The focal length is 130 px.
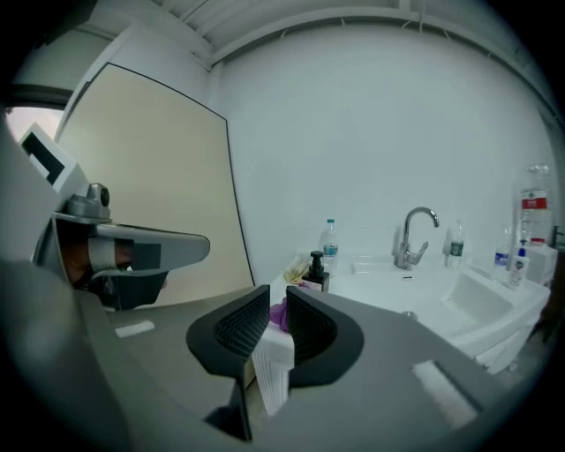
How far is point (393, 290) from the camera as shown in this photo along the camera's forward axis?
376 mm

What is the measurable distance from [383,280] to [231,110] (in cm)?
142.7

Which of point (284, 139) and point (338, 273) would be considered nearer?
point (338, 273)

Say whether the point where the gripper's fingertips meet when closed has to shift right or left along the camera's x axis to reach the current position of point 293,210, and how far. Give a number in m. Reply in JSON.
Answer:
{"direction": "right", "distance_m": 0.064}

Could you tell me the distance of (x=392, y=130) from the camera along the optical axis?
1.524ft

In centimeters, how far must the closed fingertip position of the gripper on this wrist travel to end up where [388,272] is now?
60.0

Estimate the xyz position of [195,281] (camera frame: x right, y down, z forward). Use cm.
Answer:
(-39.0, 25.9, 50.9)

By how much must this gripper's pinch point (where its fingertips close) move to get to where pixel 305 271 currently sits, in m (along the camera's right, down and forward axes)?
(0.095, 0.135, 0.396)

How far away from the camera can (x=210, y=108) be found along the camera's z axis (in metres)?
0.899

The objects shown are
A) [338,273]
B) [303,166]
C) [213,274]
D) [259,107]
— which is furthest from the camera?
[259,107]

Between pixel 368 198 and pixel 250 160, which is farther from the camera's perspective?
pixel 250 160

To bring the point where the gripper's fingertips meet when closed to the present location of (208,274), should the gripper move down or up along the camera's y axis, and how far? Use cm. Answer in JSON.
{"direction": "down", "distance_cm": 19.0}

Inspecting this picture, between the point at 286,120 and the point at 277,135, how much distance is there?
109 mm

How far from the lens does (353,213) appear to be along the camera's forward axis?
582 mm

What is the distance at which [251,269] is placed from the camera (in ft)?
2.653

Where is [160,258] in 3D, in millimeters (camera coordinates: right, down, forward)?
(-102, 29, 86)

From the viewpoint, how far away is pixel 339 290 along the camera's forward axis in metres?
0.424

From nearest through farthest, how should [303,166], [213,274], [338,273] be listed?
[338,273] → [213,274] → [303,166]

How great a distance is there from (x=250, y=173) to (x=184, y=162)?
1.223 ft

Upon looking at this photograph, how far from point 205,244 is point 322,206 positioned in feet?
1.930

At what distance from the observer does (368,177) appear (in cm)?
54.1

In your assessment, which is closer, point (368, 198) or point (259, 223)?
point (368, 198)

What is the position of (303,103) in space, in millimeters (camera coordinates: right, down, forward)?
(121, -705, 625)

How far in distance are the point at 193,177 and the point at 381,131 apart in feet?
3.203

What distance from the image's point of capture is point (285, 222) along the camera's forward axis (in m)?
0.711

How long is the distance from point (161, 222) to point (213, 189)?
33.3 centimetres

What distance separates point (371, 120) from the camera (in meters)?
0.499
